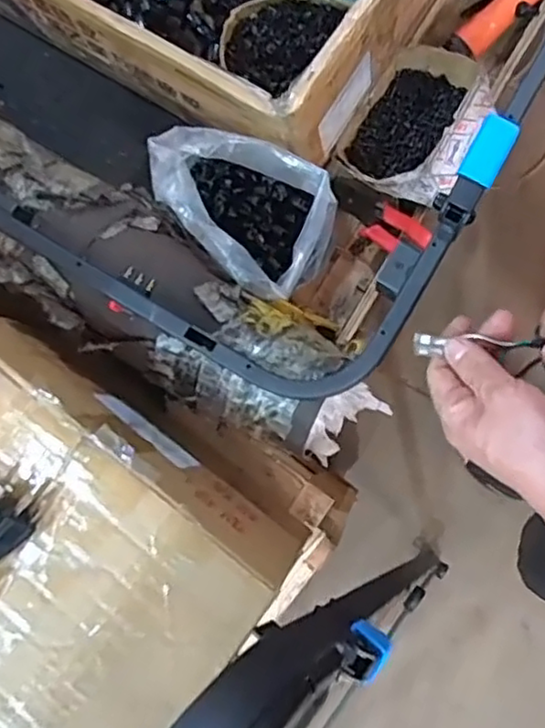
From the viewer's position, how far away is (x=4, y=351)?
20.71 inches

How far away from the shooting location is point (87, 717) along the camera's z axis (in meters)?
0.478

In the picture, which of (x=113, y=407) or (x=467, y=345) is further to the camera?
(x=113, y=407)

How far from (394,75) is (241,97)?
0.813 feet

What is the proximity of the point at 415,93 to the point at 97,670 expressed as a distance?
63.9 cm

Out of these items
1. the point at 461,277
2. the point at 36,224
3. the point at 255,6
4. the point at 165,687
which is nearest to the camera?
the point at 165,687

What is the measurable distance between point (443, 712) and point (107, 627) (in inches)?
44.21

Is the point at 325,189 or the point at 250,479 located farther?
the point at 250,479

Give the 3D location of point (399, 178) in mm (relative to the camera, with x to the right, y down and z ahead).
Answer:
(136, -200, 672)

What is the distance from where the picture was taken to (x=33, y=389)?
502 millimetres

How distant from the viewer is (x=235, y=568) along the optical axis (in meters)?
0.470

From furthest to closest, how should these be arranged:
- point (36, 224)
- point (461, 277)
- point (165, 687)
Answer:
point (461, 277) > point (36, 224) > point (165, 687)

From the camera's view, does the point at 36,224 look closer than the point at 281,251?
Yes

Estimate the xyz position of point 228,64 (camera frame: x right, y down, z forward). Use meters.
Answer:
(-0.048, -0.332, 0.698)

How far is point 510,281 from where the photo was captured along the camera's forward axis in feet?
4.426

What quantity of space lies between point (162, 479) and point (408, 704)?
3.645 ft

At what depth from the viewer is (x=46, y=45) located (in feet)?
2.718

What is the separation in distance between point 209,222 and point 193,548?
284mm

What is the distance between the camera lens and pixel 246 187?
2.280ft

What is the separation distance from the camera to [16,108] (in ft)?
2.734

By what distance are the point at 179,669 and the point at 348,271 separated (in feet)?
1.495

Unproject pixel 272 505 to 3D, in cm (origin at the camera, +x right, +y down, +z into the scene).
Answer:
(0.5, 14.3, 72.7)

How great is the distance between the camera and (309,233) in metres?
0.627
